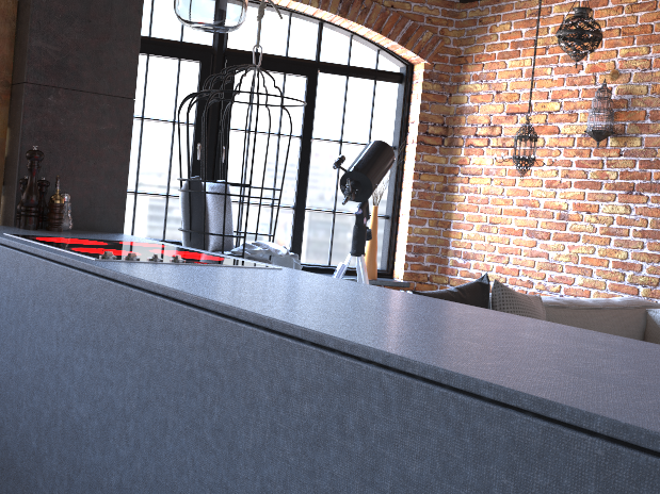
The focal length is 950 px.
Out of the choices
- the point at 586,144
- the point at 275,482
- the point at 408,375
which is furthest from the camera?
the point at 586,144

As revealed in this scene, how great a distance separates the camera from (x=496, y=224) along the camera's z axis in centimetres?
645

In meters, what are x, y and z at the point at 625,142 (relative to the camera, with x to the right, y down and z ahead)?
(1.75, -0.62, 5.58)

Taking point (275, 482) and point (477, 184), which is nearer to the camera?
point (275, 482)

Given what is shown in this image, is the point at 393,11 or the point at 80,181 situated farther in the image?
the point at 393,11

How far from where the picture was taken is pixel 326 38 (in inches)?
1737

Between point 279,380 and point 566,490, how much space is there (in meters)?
0.55

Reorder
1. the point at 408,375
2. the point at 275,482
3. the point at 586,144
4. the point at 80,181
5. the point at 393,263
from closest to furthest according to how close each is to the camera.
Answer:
the point at 408,375 → the point at 275,482 → the point at 80,181 → the point at 586,144 → the point at 393,263

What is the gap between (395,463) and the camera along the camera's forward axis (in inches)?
45.9

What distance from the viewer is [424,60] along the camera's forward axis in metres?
6.77

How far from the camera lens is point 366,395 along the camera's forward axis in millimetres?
1221

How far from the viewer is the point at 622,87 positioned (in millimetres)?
5624

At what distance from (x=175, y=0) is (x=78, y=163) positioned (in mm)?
1092

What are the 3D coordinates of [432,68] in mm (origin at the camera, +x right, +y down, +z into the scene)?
(741, -1293, 6835)

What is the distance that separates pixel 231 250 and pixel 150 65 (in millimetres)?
39859

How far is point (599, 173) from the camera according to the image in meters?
5.73

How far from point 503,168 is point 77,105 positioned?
144 inches

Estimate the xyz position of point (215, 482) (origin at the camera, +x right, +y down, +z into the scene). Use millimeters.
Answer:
(-186, 385, 1545)

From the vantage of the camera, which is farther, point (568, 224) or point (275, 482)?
point (568, 224)

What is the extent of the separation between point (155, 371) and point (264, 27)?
4354 centimetres

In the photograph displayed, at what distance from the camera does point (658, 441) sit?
0.86 meters

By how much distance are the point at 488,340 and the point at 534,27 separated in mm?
5218

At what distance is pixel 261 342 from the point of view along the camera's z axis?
1.45 metres
